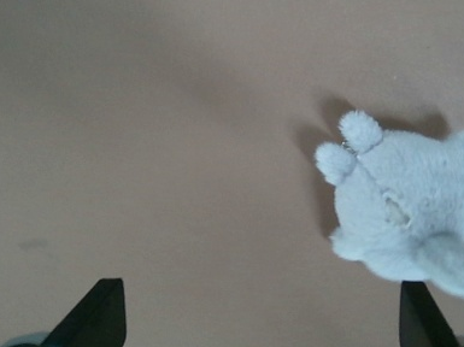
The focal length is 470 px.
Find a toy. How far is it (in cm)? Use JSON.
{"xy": [410, 198], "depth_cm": 26.0}
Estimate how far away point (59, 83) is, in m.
0.305
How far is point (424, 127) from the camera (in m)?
0.315
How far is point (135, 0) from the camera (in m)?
0.295
